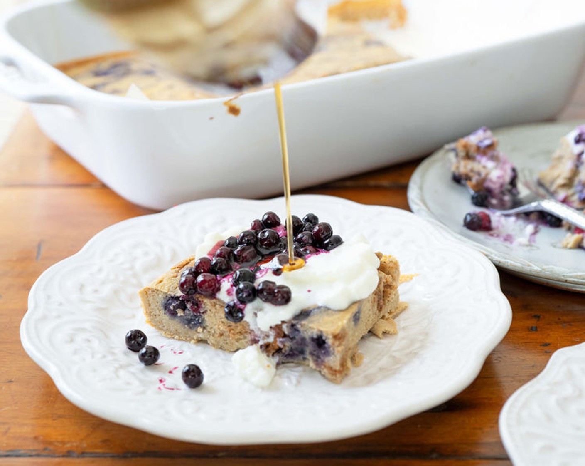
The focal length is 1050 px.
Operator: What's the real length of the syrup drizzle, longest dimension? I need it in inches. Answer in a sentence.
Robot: I make the syrup drizzle about 3 in.
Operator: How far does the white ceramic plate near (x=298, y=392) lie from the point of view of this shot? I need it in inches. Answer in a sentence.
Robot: It's about 18 in away.
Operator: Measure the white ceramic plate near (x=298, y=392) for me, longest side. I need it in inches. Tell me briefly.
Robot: 9 in end to end.
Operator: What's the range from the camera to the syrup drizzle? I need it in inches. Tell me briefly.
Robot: Estimated at 19 in.
